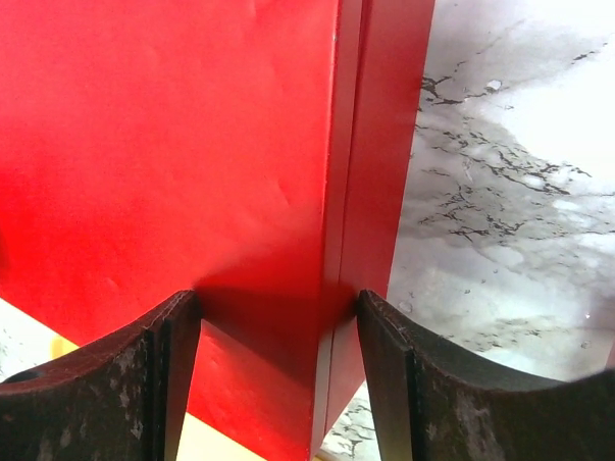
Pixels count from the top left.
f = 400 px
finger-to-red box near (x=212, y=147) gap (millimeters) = 60
